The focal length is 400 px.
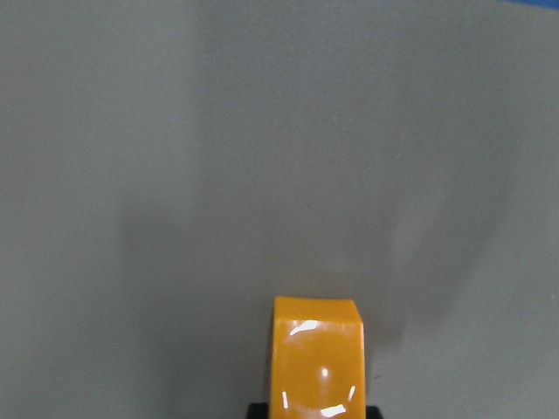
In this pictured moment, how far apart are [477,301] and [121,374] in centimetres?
14.8

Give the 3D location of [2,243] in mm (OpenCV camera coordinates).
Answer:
(-107, 14, 155)

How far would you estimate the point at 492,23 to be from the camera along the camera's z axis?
141 mm

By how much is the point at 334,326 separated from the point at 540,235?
89 millimetres

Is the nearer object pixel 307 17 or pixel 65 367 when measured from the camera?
pixel 307 17

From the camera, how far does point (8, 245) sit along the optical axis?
0.155 meters

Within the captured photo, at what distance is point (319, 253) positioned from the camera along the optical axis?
6.19 inches

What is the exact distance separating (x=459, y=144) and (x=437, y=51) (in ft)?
0.113

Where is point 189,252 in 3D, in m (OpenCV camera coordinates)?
(-0.035, 0.017, 0.156)

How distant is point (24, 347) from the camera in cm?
16.3

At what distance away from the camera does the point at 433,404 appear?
17.1 cm

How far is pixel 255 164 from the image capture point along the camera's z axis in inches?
5.91

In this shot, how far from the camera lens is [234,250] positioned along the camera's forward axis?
0.514 ft

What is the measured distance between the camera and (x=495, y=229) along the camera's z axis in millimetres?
156

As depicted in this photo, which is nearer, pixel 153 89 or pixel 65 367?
pixel 153 89

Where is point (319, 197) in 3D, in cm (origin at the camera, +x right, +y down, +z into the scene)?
(1.5, -0.4, 15.3)

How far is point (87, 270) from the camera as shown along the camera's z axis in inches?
6.19

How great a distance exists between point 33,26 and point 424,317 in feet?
0.594

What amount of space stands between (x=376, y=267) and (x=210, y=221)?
0.219ft

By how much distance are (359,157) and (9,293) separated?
14.6cm
